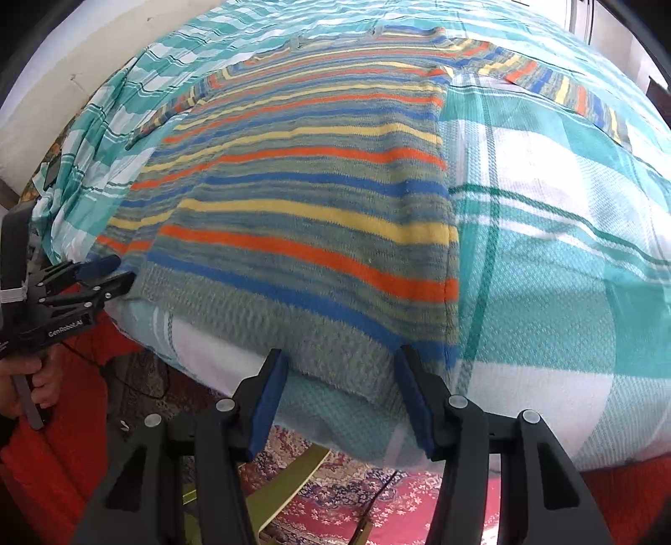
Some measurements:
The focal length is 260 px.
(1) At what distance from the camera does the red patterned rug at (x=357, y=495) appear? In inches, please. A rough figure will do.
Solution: It's 18 in away.
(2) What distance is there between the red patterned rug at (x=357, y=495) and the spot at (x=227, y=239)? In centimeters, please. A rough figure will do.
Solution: roughly 61 cm
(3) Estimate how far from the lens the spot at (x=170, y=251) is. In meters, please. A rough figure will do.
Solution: I'd estimate 0.16 m.
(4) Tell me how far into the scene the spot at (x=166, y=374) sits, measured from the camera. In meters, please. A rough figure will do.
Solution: Roughly 0.68 m.
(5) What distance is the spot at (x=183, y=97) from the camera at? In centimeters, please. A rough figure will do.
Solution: 36 cm or so.
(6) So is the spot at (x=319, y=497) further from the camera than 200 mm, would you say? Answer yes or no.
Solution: Yes
